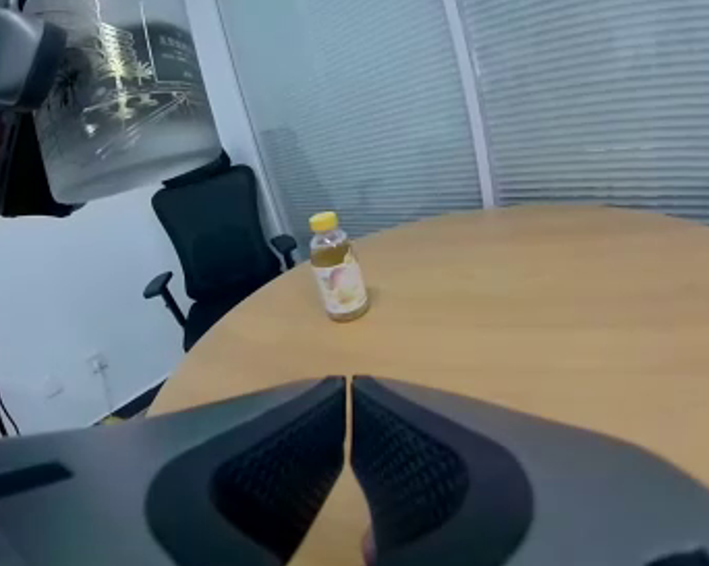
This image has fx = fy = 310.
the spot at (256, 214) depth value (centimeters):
145.2
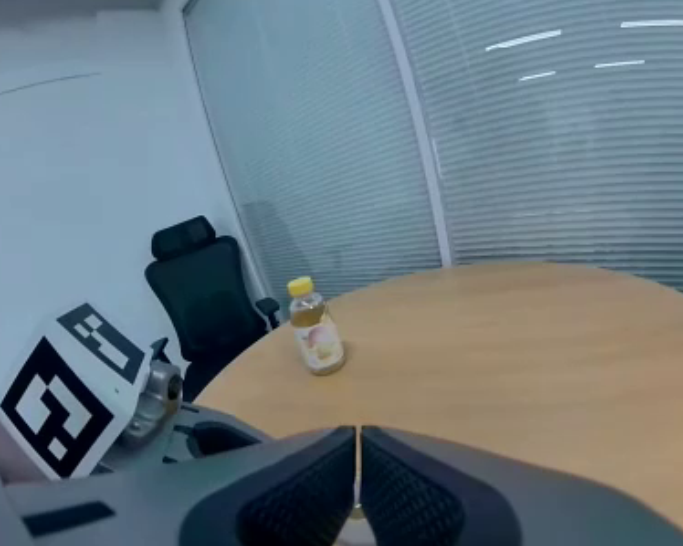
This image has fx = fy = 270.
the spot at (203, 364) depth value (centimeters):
132.7
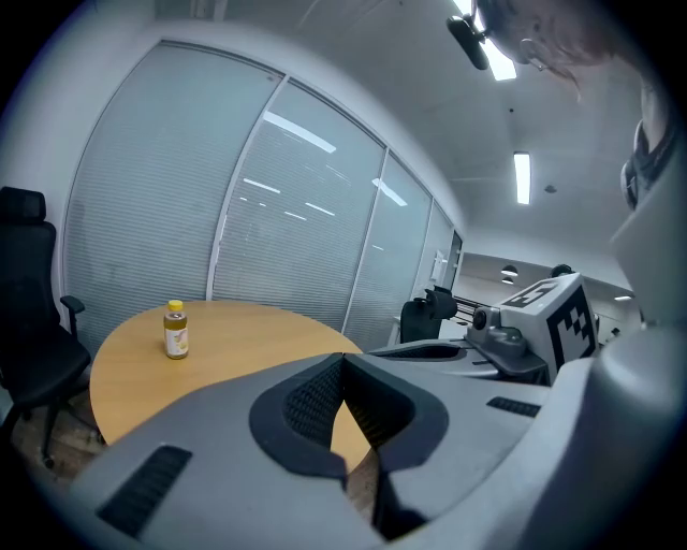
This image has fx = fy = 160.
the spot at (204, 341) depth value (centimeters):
45.3
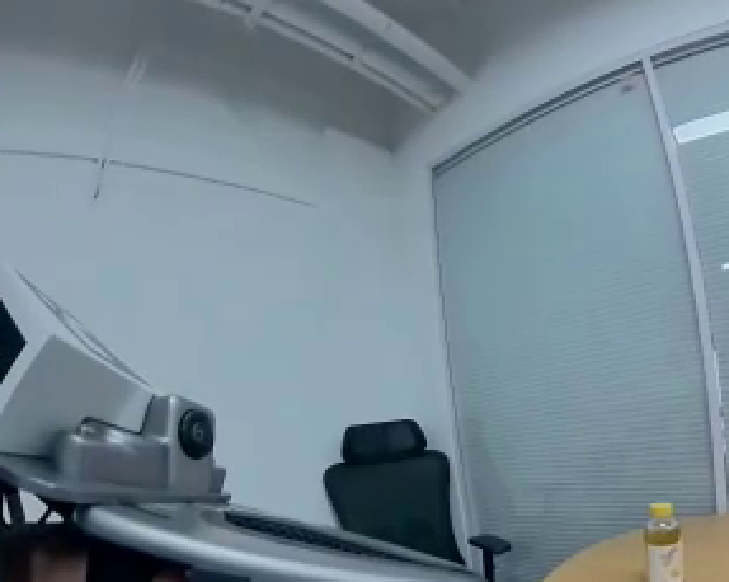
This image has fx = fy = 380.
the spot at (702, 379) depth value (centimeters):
78.9
